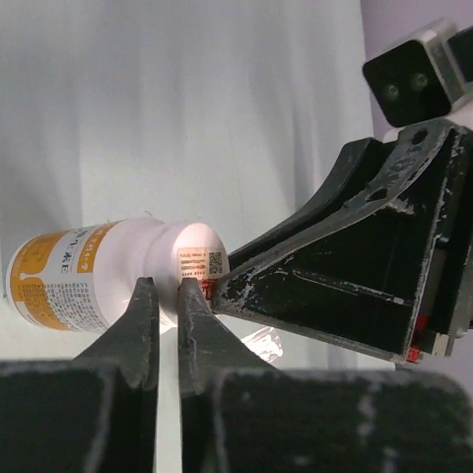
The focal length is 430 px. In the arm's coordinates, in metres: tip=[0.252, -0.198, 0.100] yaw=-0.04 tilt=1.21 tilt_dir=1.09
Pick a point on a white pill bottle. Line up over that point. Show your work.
White pill bottle: at (74, 271)
Going straight down, the gripper lands at: (27, 293)
Gap right in the image: about -0.011 m, after correcting for the viewing angle (in raw pixels, the point is right of the landing spot)
Gap up in the image: about 0.009 m
Image right, in the arm's axes = (cos(yaw), sin(yaw)) = (cos(-0.04), sin(-0.04)) = (0.999, -0.040)
Image up, in the arm's axes = (-sin(yaw), cos(yaw)) = (0.040, 0.999)
Move = gap right * image right + gap up * image up = -0.011 * (0.999, -0.040) + 0.009 * (0.040, 0.999) = (-0.011, 0.009) m
Target = tip + move = (0.252, -0.198) + (-0.011, 0.009) = (0.241, -0.189) m
Length of the move = sqrt((-0.011)^2 + 0.009^2) = 0.014 m
Lined up before moving (within 0.02 m)? 0.014 < 0.02, so yes
